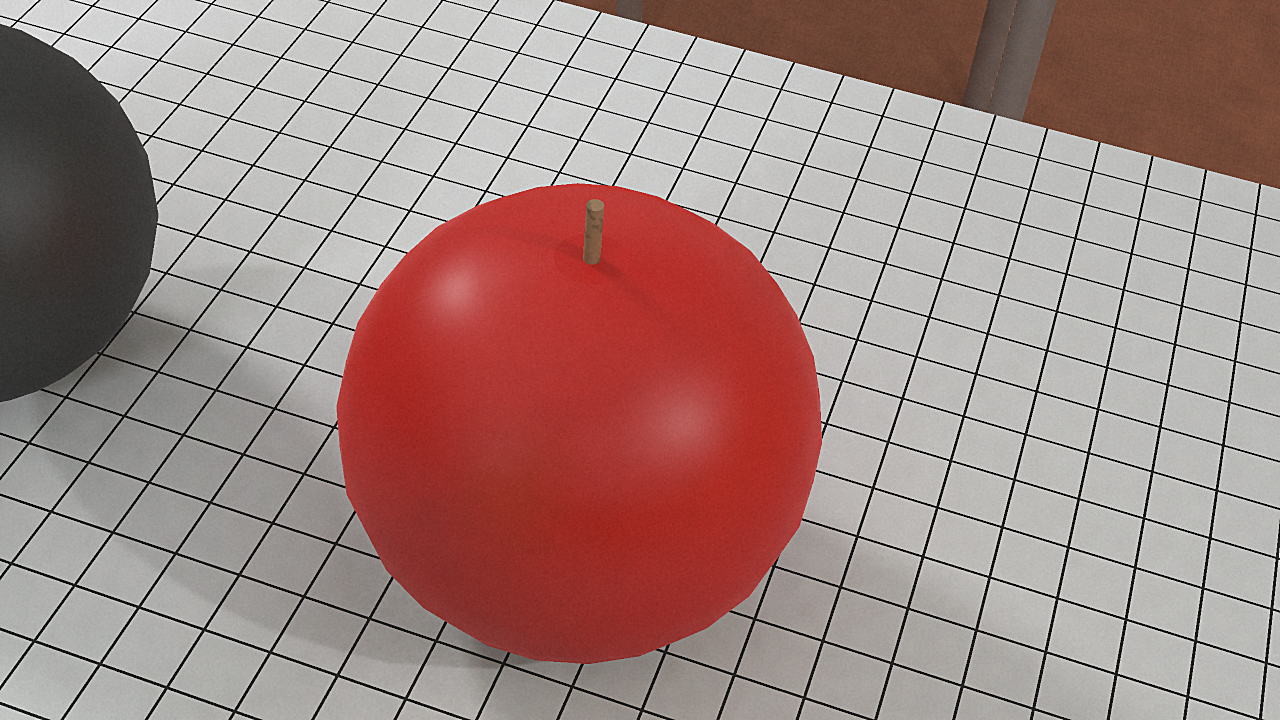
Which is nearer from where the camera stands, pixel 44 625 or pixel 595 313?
pixel 595 313

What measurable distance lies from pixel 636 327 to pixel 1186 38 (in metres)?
1.851

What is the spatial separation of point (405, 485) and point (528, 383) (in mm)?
24

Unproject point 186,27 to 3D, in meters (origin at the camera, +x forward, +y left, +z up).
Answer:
(0.396, 0.104, 0.076)

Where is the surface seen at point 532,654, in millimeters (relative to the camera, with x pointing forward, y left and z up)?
(259, 16, -44)

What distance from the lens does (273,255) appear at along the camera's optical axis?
13.61 inches

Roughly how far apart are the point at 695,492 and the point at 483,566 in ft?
0.104

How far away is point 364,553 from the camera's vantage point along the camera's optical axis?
0.296 meters

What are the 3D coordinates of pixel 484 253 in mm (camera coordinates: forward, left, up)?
(251, 23, 15)

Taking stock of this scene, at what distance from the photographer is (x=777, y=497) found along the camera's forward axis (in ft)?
0.829

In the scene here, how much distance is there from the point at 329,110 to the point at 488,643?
0.517 feet

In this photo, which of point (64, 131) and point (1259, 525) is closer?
point (64, 131)

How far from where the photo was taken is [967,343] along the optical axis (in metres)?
0.342

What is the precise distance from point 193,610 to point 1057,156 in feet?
0.698

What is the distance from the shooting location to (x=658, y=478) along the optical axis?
238 millimetres

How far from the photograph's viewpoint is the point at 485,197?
362 mm

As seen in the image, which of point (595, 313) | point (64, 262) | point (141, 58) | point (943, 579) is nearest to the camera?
point (595, 313)

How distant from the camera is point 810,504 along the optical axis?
31.1cm

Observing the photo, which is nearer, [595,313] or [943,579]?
[595,313]

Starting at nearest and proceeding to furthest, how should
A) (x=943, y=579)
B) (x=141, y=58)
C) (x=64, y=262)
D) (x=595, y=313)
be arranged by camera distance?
1. (x=595, y=313)
2. (x=64, y=262)
3. (x=943, y=579)
4. (x=141, y=58)

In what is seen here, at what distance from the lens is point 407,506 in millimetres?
247

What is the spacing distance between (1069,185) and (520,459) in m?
0.187

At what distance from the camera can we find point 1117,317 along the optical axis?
35.0 cm
